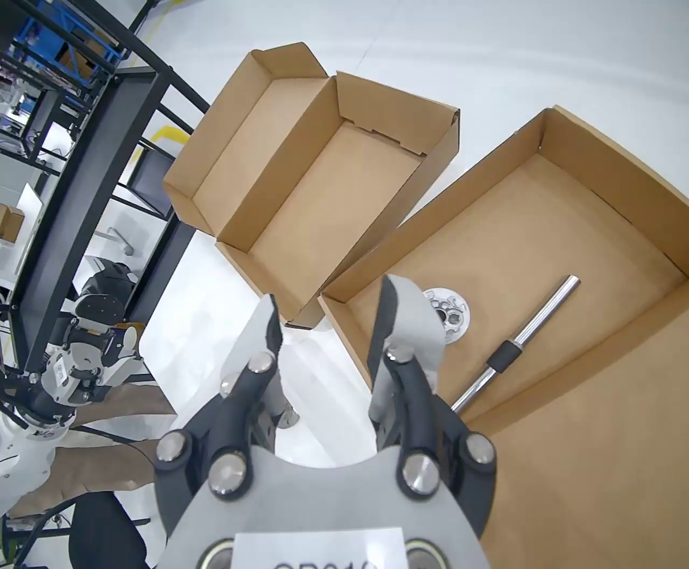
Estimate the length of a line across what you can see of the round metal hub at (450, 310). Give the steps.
Actual size ≈ 5.4 cm
Opposite edges: (440, 287), (462, 335)
Size in pixels = sqrt((462 - 440)^2 + (335 - 287)^2) = 53 px
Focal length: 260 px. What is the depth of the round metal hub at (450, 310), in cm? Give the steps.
Depth = focal length * actual size / size in pixels = 260 * 5.4 / 53 = 26.5 cm
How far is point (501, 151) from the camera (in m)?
0.272
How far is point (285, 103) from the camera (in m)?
0.462
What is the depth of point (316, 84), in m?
0.424
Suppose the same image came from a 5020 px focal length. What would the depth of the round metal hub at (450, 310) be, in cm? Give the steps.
Depth = focal length * actual size / size in pixels = 5020 * 5.4 / 53 = 511.5 cm
